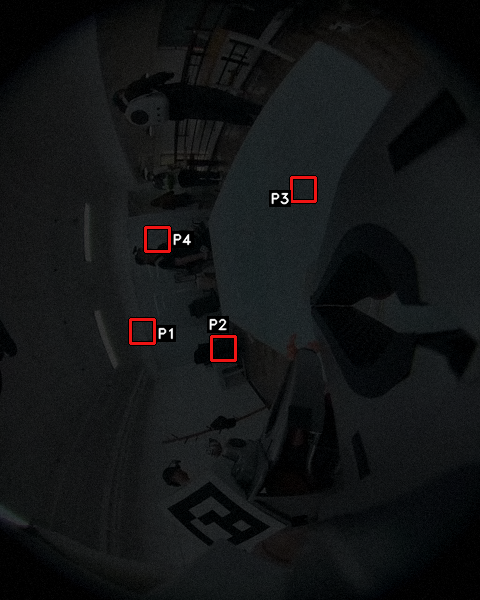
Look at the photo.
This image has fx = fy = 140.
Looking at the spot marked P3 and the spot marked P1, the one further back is the spot marked P1.
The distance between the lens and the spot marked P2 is 2.7m.
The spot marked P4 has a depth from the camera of 3.1m.
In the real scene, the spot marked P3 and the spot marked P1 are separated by 4.1m, point to point.
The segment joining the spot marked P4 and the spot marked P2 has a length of 3.1m.
